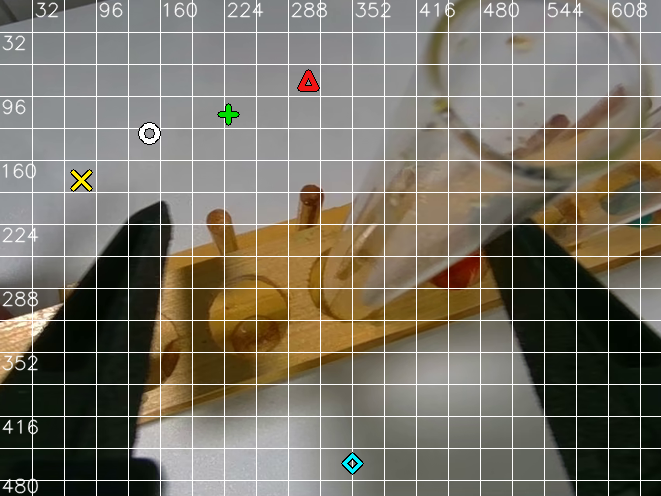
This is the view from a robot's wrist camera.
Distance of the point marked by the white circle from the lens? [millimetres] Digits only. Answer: 238
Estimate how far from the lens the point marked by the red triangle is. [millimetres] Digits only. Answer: 254
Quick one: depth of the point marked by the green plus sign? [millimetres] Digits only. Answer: 245
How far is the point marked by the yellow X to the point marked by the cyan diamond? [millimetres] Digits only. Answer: 177
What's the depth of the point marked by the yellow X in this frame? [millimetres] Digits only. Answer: 229
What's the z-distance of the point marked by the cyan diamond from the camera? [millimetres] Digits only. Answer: 207
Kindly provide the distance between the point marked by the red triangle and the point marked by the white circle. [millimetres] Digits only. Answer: 84
